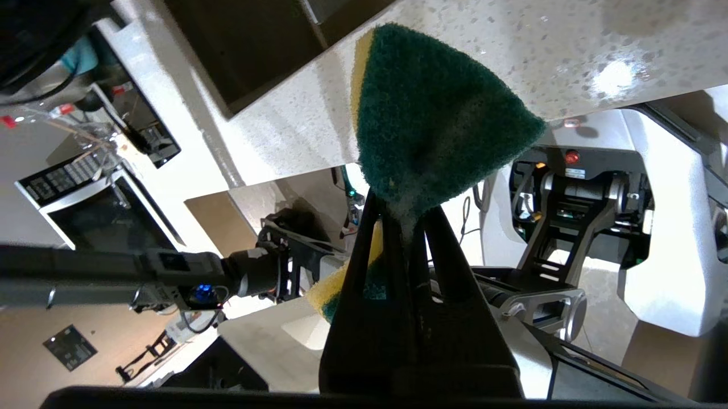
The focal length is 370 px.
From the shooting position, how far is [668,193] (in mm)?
755

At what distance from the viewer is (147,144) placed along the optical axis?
93.7 centimetres

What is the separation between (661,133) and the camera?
0.71 meters

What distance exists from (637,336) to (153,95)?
132.4 cm

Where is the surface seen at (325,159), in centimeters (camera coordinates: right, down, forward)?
(-4.4, -4.9, 39.5)

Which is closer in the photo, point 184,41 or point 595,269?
point 184,41

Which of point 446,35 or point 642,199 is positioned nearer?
point 446,35

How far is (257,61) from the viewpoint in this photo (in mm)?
551

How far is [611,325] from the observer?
3.676 ft

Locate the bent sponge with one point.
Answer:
[432,113]

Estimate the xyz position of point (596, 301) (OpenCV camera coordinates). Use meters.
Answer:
(0.722, 0.301, 1.134)

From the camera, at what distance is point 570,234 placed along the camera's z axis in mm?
900

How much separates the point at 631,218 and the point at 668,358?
14.19 inches

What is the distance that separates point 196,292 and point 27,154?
142.3 centimetres

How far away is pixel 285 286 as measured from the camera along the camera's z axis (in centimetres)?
69.4

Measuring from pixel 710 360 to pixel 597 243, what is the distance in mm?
355

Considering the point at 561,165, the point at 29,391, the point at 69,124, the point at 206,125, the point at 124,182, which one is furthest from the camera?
the point at 29,391

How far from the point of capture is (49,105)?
2.809ft
